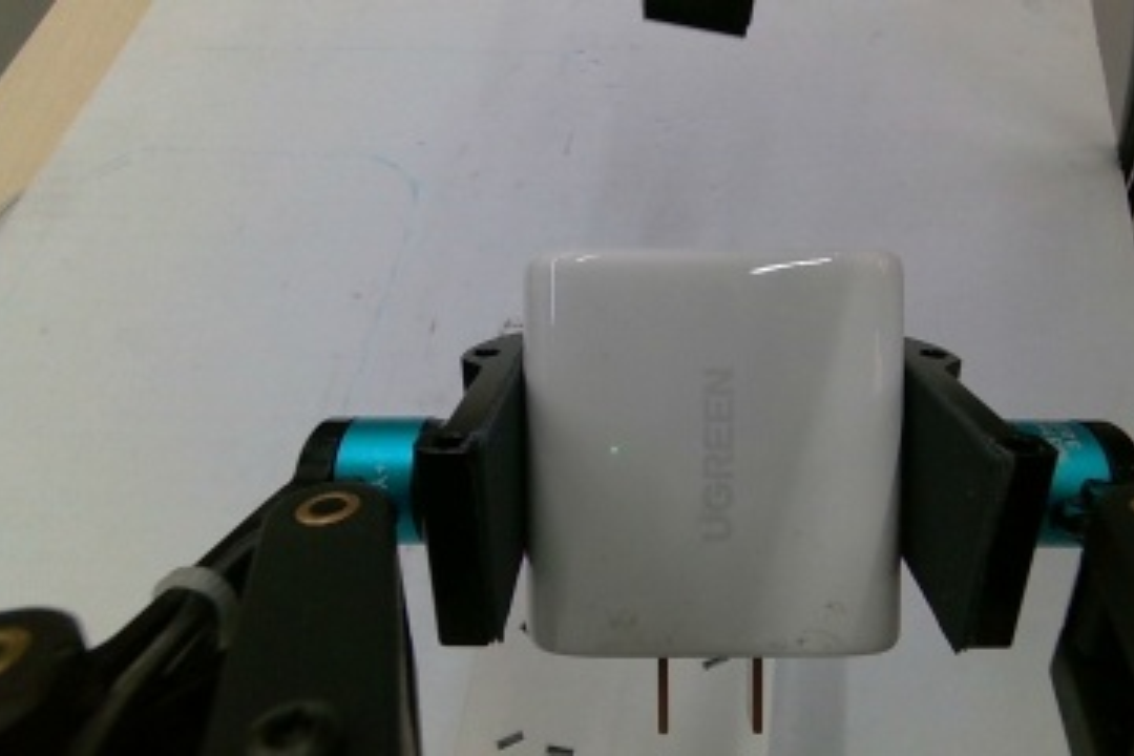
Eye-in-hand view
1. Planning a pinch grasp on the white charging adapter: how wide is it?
About 41 millimetres.
